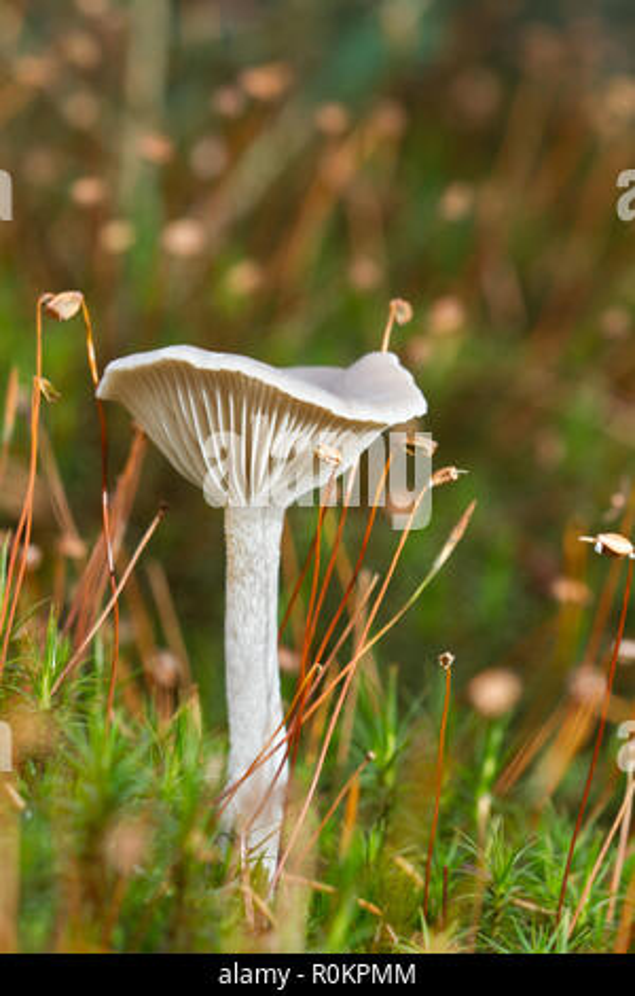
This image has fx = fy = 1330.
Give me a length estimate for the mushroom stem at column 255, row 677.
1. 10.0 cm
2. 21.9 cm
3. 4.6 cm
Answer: 3
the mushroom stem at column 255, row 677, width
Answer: 0.6 cm
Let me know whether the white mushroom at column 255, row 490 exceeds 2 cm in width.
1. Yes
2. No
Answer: 1
